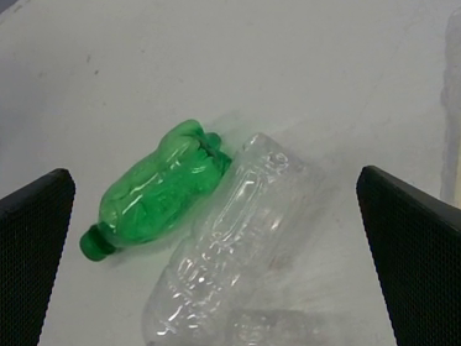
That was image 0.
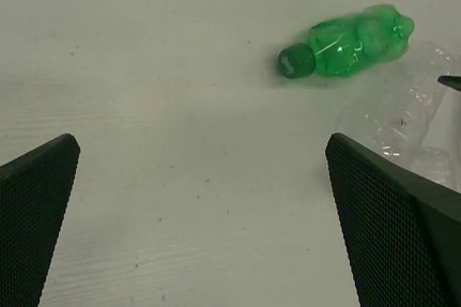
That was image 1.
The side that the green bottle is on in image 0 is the left.
